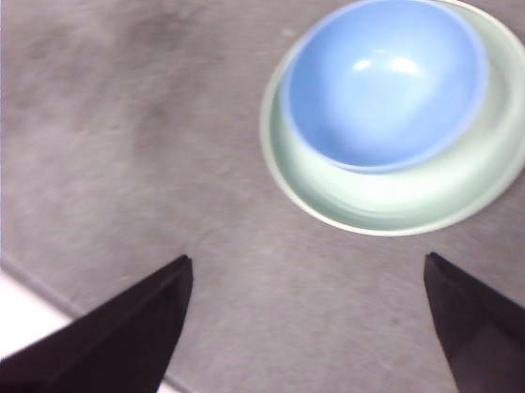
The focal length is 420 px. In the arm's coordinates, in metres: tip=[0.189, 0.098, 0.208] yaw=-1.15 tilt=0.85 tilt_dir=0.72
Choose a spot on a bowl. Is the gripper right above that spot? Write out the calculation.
Bowl: at (380, 83)
Where the gripper would land: (395, 322)
Gap right in the image ≈ 0.004 m
Gap up in the image ≈ 0.190 m
Image right, in the arm's axes = (cos(yaw), sin(yaw)) = (cos(-1.15), sin(-1.15)) = (0.408, -0.913)
Image up, in the arm's axes = (-sin(yaw), cos(yaw)) = (0.913, 0.408)
Move = gap right * image right + gap up * image up = 0.004 * (0.408, -0.913) + 0.190 * (0.913, 0.408) = (0.175, 0.074) m
Target = tip + move = (0.189, 0.098) + (0.175, 0.074) = (0.364, 0.172) m
Distance to move = sqrt(0.175^2 + 0.074^2) = 0.190 m
Lined up (within 0.02 m)? 0.190 >= 0.02, so no
